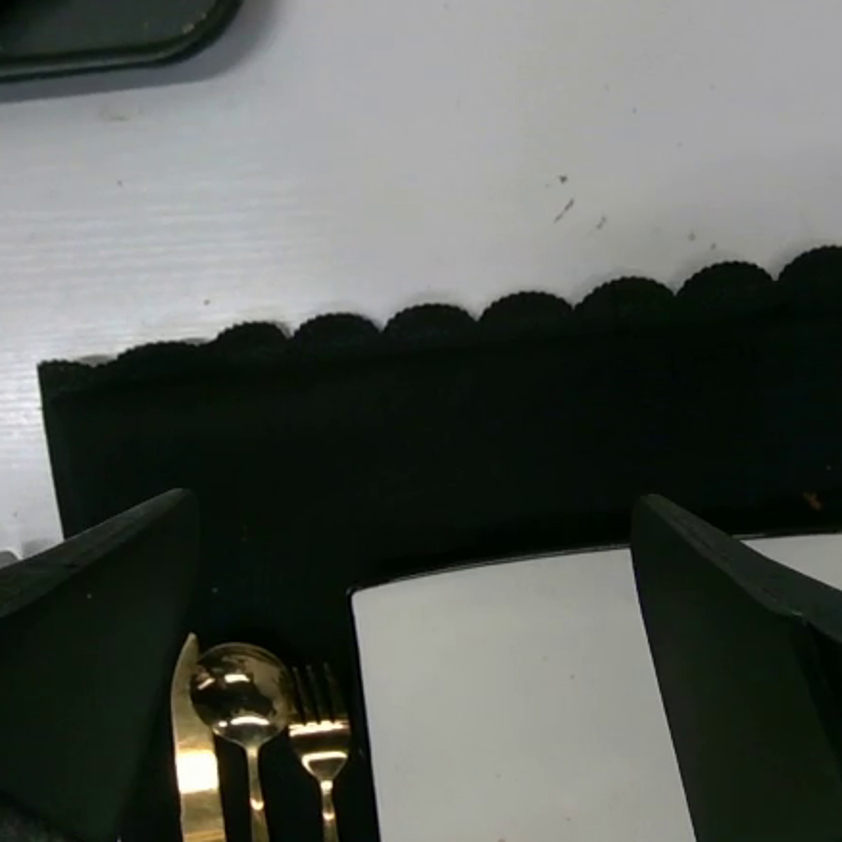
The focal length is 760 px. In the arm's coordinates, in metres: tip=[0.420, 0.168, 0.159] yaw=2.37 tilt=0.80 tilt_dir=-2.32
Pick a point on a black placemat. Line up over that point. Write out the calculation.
Black placemat: pixel (579, 421)
Going straight down, the gripper lands at: (435, 442)
Offset right in the picture ≈ 0.052 m
Offset up in the picture ≈ 0.008 m
Picture right, in the arm's axes = (cos(yaw), sin(yaw)) = (cos(2.37), sin(2.37)) = (-0.717, 0.697)
Picture up, in the arm's axes = (-sin(yaw), cos(yaw)) = (-0.697, -0.717)
Move = offset right · picture right + offset up · picture up = 0.052 · (-0.717, 0.697) + 0.008 · (-0.697, -0.717) = (-0.043, 0.031) m
New position = tip + move = (0.420, 0.168) + (-0.043, 0.031) = (0.377, 0.199) m
Length of the move = √((-0.043)² + 0.031²) = 0.053 m
Lined up already (within 0.02 m)? 0.053 ≥ 0.02, so no
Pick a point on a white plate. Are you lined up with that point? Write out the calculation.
White plate: pixel (541, 729)
Going straight down, the gripper lands at: (435, 442)
Offset right in the picture ≈ 0.040 m
Offset up in the picture ≈ -0.109 m
Picture right, in the arm's axes = (cos(yaw), sin(yaw)) = (cos(2.37), sin(2.37)) = (-0.717, 0.697)
Picture up, in the arm's axes = (-sin(yaw), cos(yaw)) = (-0.697, -0.717)
Move = offset right · picture right + offset up · picture up = 0.040 · (-0.717, 0.697) + (-0.109) · (-0.697, -0.717) = (0.047, 0.106) m
New position = tip + move = (0.420, 0.168) + (0.047, 0.106) = (0.467, 0.274) m
Length of the move = √(0.047² + 0.106²) = 0.116 m
Lined up (within 0.02 m)? 0.116 ≥ 0.02, so no
